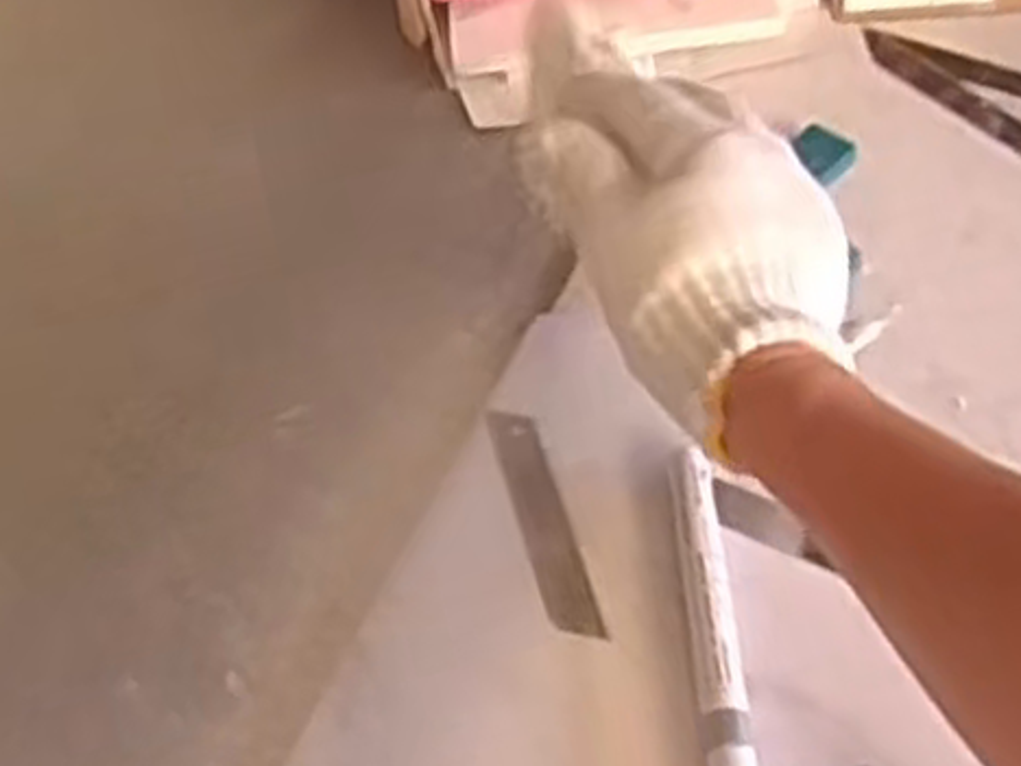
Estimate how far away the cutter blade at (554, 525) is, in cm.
56.7
